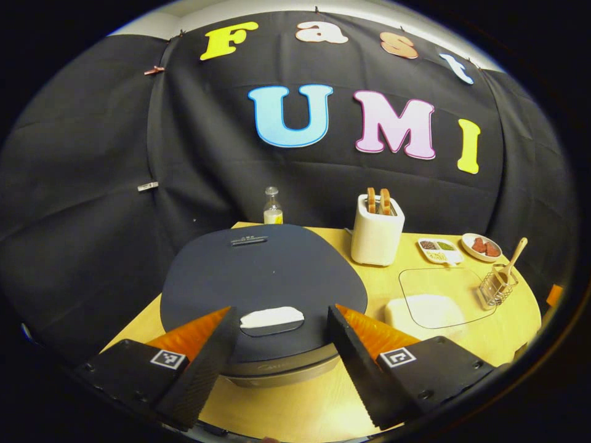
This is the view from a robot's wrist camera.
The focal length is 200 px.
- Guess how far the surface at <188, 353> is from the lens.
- Roughly 6.9 cm from the viewpoint.
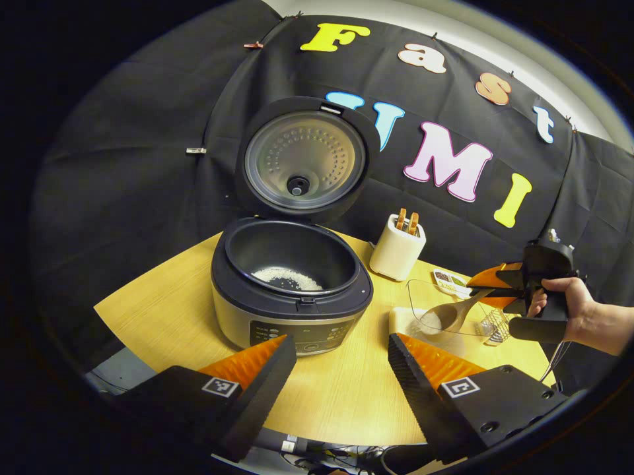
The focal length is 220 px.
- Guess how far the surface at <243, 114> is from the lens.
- Roughly 74.9 cm from the viewpoint.
